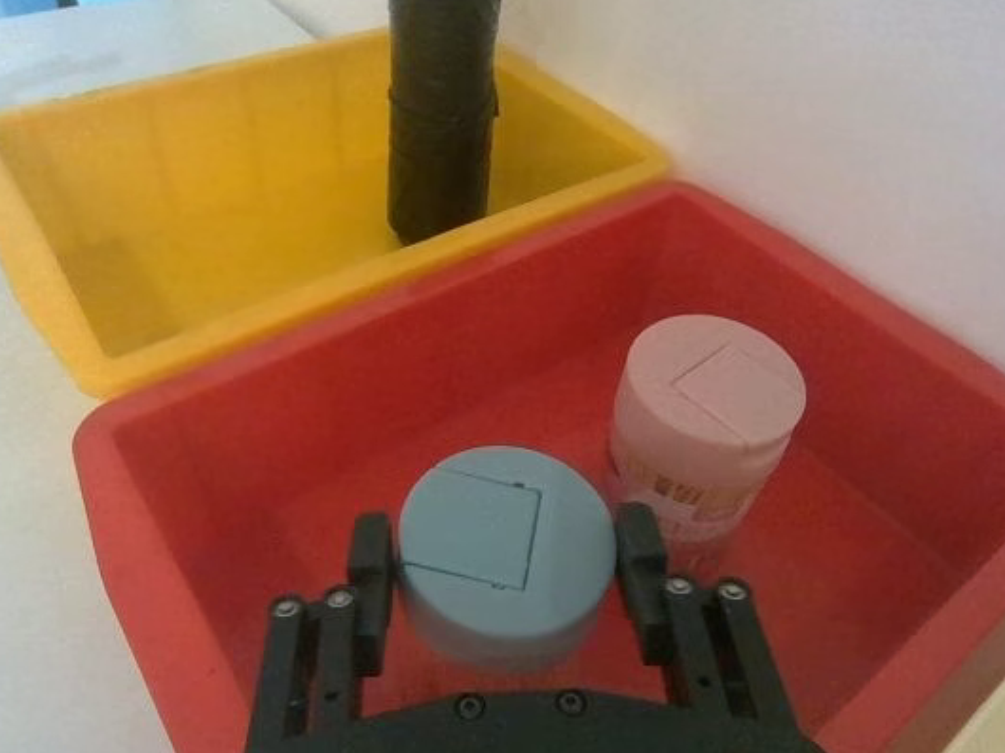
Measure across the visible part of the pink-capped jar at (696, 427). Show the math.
Physical size: about 4.8 cm
Endpoints: (617, 388), (777, 467)
Apparent size = sqrt((777 - 617)^2 + (467 - 388)^2) = 178 px
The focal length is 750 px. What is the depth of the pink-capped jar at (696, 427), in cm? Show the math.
Distance from the camera = focal length * physical size / apparent size = 750 * 4.8 / 178 = 20.2 cm
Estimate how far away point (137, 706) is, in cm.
21.4
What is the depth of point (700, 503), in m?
0.204
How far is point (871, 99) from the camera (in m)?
0.235
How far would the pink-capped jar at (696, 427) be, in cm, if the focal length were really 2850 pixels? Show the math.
Distance from the camera = focal length * physical size / apparent size = 2850 * 4.8 / 178 = 76.9 cm
